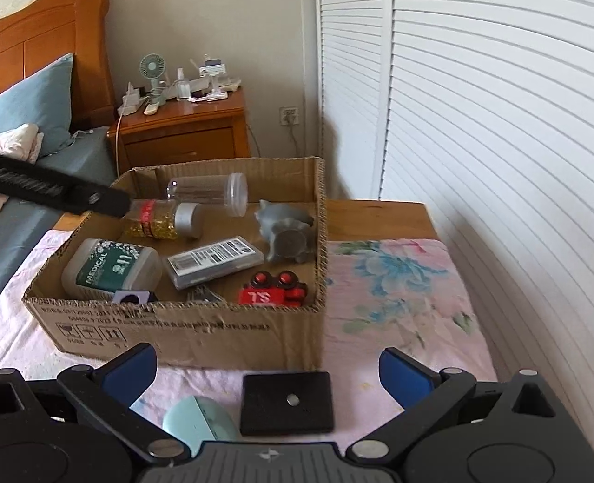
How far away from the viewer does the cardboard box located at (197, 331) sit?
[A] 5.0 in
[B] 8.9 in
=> [B] 8.9 in
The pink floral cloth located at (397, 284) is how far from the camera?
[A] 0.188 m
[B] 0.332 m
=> [B] 0.332 m
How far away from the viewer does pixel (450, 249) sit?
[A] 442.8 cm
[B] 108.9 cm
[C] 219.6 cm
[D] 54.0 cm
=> [D] 54.0 cm
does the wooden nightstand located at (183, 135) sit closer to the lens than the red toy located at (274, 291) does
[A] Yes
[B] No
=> [B] No
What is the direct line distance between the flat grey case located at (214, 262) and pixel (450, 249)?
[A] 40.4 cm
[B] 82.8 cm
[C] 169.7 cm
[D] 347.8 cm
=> [A] 40.4 cm
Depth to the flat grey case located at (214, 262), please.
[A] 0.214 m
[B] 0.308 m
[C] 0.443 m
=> [B] 0.308 m
